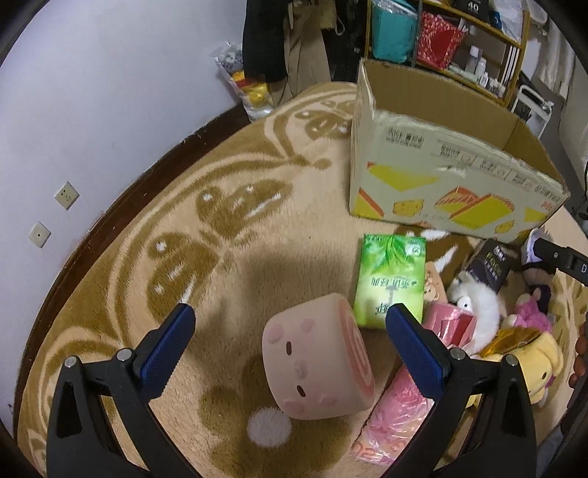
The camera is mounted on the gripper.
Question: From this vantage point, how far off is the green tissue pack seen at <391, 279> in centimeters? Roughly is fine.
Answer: 15

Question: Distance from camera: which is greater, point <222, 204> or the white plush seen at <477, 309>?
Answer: point <222, 204>

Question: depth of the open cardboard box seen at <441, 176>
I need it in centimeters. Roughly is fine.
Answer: 14

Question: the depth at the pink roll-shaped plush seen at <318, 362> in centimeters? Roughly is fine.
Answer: 10

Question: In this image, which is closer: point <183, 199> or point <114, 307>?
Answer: point <114, 307>

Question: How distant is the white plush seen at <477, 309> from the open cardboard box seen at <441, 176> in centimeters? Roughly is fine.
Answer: 11

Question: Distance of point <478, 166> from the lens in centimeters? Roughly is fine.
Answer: 12

